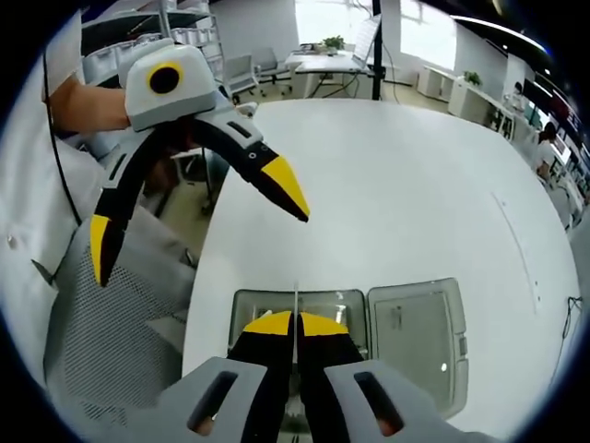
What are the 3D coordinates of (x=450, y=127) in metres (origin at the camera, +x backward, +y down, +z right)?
(-0.437, -0.327, 0.518)

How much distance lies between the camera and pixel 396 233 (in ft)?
0.783

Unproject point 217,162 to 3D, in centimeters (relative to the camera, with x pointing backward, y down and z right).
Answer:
(-82.0, -29.0, -36.4)

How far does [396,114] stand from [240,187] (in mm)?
508

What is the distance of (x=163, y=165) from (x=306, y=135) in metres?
0.999

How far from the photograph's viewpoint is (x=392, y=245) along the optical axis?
228mm

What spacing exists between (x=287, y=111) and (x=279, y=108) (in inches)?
1.60

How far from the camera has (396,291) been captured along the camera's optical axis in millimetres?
161

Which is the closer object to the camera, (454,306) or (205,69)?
(205,69)

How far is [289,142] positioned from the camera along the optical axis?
0.389 metres

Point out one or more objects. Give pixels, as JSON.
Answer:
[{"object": "thin clear divider", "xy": [295, 297]}]

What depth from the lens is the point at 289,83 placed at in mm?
3119

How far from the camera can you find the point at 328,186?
0.299 metres

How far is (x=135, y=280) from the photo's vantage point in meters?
0.162

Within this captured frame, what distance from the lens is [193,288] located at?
0.218m

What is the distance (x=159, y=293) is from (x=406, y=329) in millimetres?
276

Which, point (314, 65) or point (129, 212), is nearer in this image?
point (129, 212)

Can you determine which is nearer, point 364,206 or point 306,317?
point 306,317
